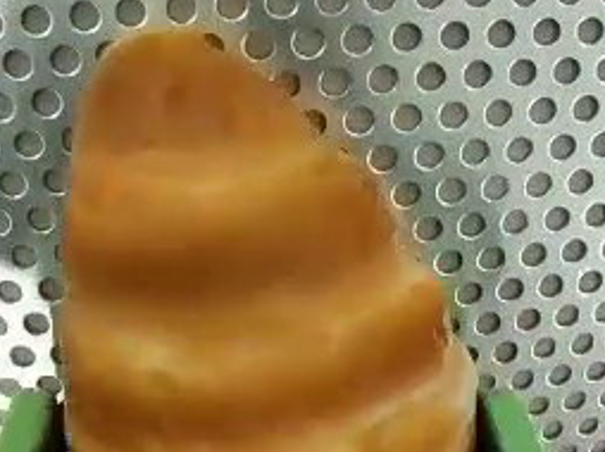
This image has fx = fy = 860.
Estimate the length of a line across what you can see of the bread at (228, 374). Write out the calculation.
Actual size ≈ 6.3 cm
Edges: (64, 364), (475, 390)
Size in the image = √((475 − 64)² + (390 − 364)²) = 412 px
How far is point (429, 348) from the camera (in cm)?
12.5
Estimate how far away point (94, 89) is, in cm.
12.1
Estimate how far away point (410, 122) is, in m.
0.145
